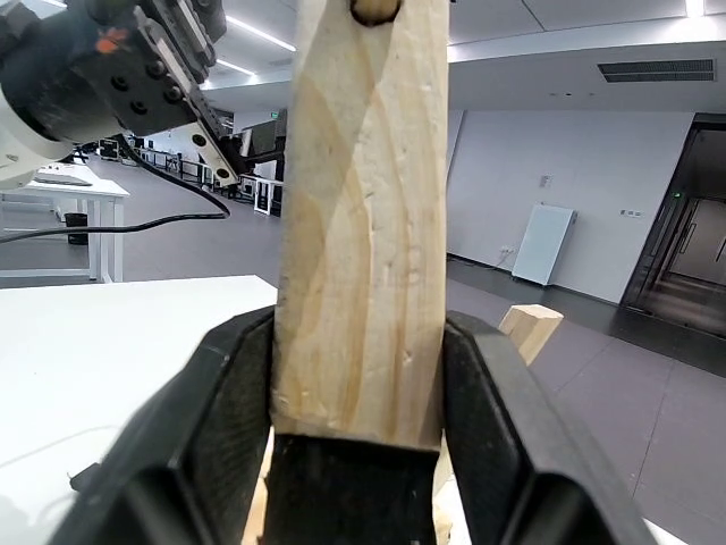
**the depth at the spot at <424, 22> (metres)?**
0.079 metres

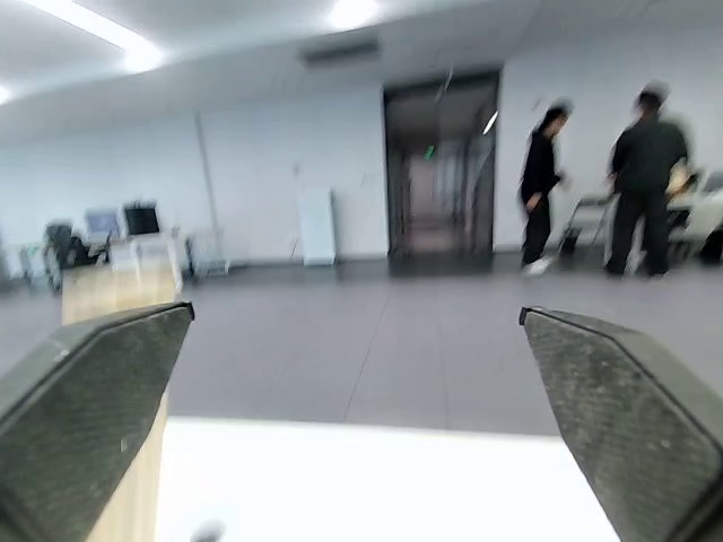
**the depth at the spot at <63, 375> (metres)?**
0.055 metres

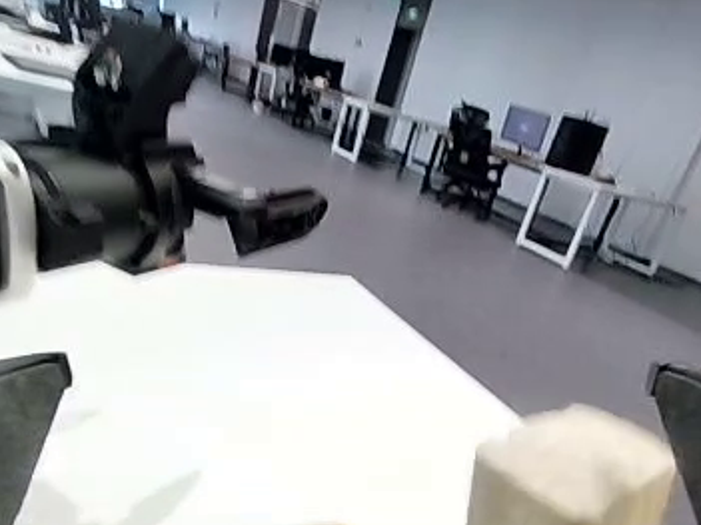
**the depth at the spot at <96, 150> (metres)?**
0.297 metres

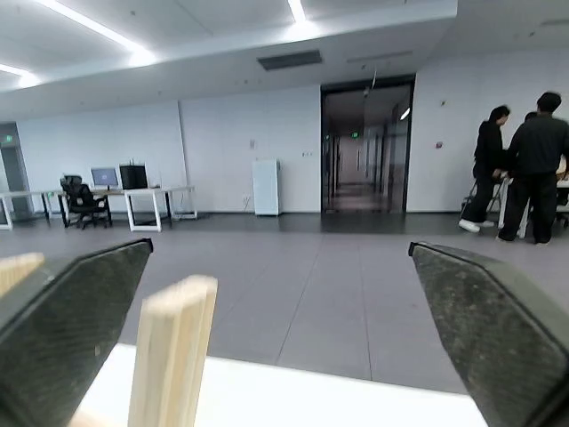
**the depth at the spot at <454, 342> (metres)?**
0.073 metres

